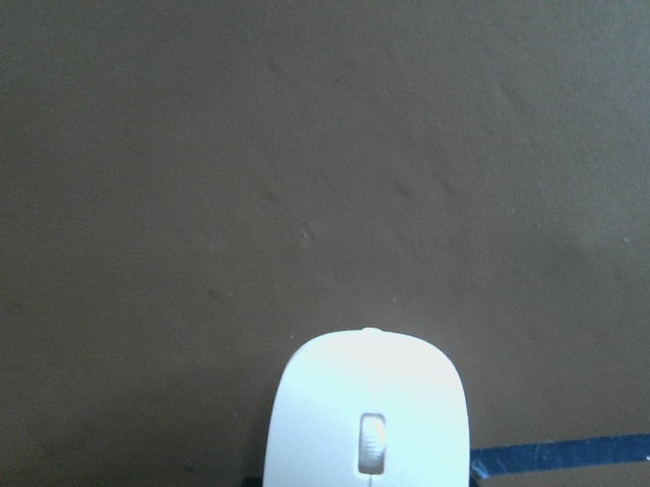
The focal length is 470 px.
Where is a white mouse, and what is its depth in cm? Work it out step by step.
Location: (371, 410)
Edge pixels: (273, 407), (465, 407)
Apparent span = 465 − 273 = 192 px
Physical span ≈ 5.0 cm
Distance = focal length × physical span ÷ apparent span = 470 × 5.0 ÷ 192 = 12.2 cm
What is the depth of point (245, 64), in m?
0.144
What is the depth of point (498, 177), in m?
0.150
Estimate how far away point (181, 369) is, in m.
0.152
